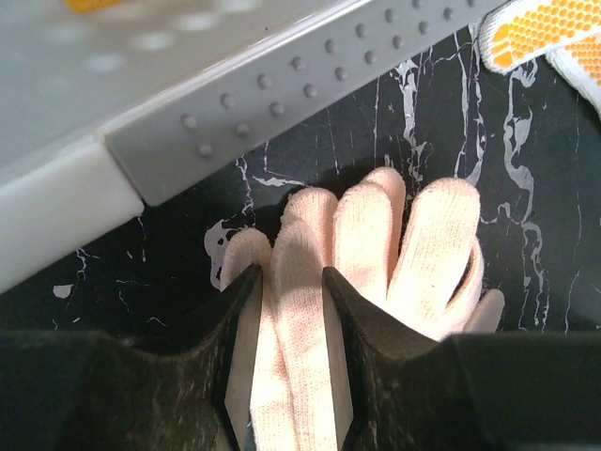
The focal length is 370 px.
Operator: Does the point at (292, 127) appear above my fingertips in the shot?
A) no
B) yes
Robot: B) yes
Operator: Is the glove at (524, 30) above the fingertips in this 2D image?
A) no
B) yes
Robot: B) yes
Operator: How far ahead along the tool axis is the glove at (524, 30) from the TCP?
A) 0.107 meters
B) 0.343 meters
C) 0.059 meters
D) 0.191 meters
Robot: A) 0.107 meters
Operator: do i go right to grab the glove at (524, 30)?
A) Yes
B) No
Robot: A) Yes
